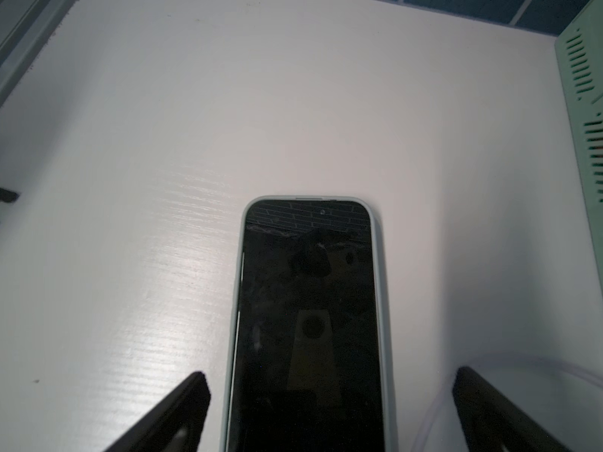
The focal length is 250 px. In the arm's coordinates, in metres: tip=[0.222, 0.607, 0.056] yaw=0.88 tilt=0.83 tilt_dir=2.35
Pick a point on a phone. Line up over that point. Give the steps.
Phone: pixel (307, 394)
Spot straight below the gripper: (316, 366)
Gap right in the image ≈ -0.005 m
Gap up in the image ≈ -0.012 m
Image right, in the arm's axes = (cos(yaw), sin(yaw)) = (cos(0.88), sin(0.88)) = (0.637, 0.771)
Image up, in the arm's axes = (-sin(yaw), cos(yaw)) = (-0.771, 0.637)
Move = gap right × image right + gap up × image up = -0.005 × (0.637, 0.771) + (-0.012) × (-0.771, 0.637) = (0.006, -0.011) m
New position = tip + move = (0.222, 0.607) + (0.006, -0.011) = (0.228, 0.596) m
Distance to move = √(0.006² + (-0.011)²) = 0.013 m
Lined up already (within 0.02 m)? 0.013 < 0.02, so yes
